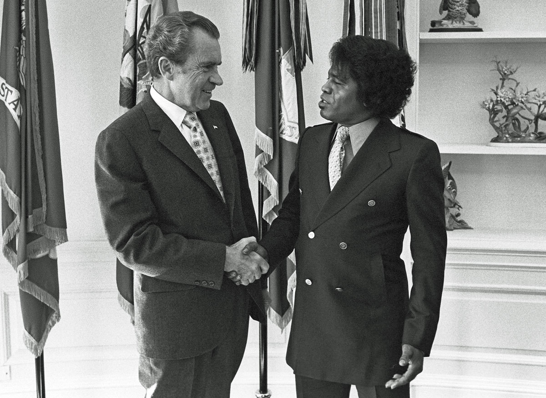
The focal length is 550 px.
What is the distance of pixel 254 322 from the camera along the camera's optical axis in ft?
9.52

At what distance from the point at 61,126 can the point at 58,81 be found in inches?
8.7

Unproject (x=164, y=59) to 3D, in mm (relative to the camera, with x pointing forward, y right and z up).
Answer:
(1615, -315, 406)

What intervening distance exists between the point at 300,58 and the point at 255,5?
303 mm

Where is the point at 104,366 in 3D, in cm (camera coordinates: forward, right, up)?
(287, -87, -87)

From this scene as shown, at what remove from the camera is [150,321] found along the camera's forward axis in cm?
164

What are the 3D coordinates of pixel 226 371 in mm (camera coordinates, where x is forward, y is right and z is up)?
(1755, -148, -548)

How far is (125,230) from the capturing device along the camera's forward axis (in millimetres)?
1520

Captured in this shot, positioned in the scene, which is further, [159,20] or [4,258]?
[4,258]

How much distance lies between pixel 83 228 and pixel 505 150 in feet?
6.99

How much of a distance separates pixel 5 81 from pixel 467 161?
7.42 feet

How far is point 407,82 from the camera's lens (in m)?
1.57

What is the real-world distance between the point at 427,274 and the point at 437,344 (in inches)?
58.7

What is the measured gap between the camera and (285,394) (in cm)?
291

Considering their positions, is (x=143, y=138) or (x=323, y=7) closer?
(x=143, y=138)

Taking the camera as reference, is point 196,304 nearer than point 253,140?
Yes

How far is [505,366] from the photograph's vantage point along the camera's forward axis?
277 cm

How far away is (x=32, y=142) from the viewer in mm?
2285

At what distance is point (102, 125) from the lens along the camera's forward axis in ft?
9.19

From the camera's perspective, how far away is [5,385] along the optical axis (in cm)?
278

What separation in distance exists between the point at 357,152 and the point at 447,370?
1718 millimetres
